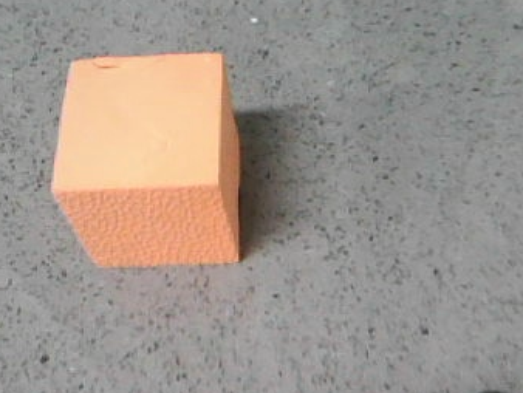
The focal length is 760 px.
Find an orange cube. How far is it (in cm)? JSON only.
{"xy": [147, 149], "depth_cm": 27.4}
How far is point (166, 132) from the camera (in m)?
0.278
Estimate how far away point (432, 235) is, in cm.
31.6
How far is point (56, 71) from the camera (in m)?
0.376
